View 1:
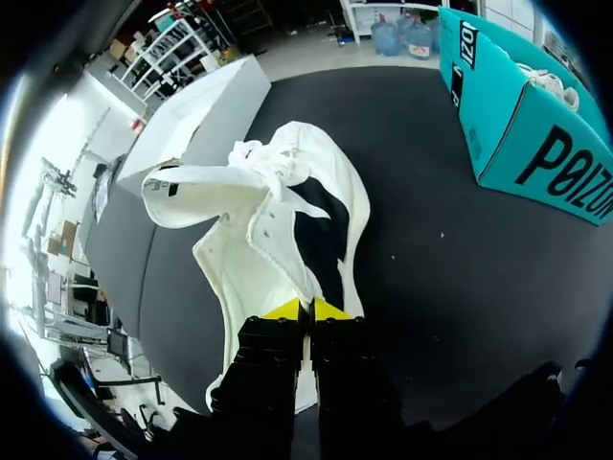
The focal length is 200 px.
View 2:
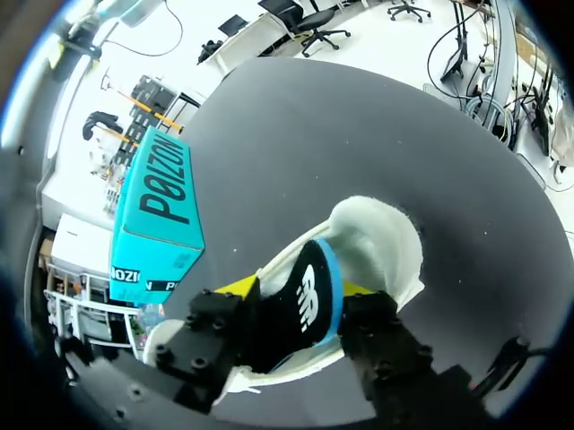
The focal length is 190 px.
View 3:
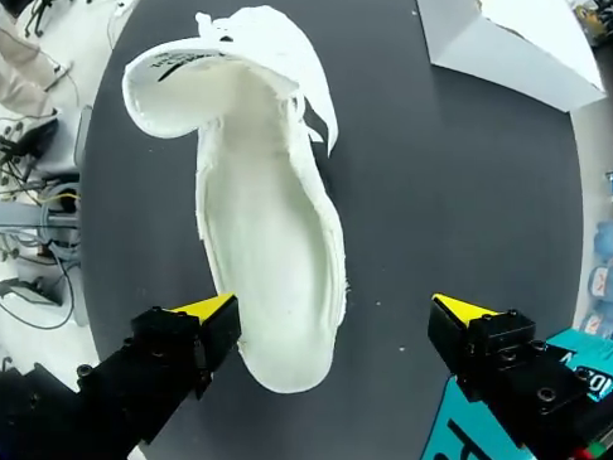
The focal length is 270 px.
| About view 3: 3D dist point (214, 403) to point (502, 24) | 47.4 centimeters |
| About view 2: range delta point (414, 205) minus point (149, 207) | -10.3 centimeters |
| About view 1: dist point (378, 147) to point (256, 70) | 30.3 centimeters |
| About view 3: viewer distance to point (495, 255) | 24.4 centimeters |
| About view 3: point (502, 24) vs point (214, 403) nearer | point (502, 24) |
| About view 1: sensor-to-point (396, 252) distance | 19.5 centimeters |
